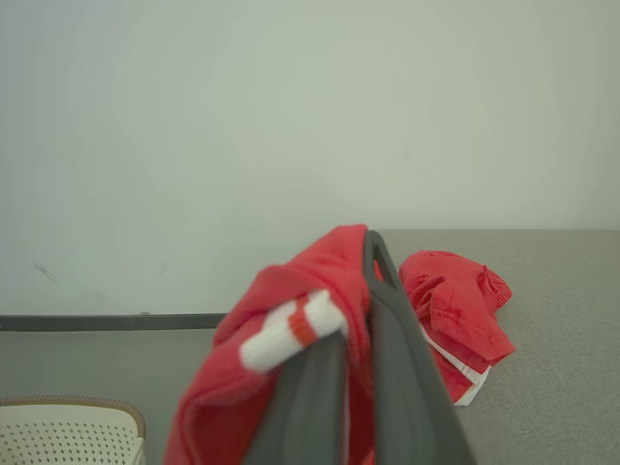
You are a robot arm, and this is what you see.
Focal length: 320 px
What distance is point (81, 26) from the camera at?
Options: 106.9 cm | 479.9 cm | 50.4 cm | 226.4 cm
50.4 cm
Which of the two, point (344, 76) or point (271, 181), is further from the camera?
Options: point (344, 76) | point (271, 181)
point (271, 181)
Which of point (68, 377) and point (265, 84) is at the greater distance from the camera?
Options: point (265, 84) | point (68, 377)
point (68, 377)
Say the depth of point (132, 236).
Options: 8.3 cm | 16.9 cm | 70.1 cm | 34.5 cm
70.1 cm
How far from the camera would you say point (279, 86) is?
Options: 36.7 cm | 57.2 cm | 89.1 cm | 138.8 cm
57.2 cm
